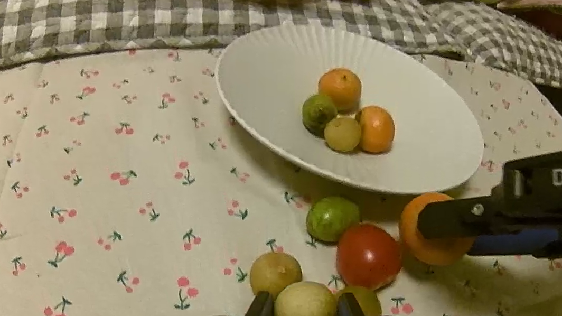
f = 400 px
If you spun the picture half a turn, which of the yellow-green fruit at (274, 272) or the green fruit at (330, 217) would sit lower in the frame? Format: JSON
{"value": "the green fruit"}
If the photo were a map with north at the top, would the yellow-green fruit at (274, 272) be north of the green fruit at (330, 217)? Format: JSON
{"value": "no"}
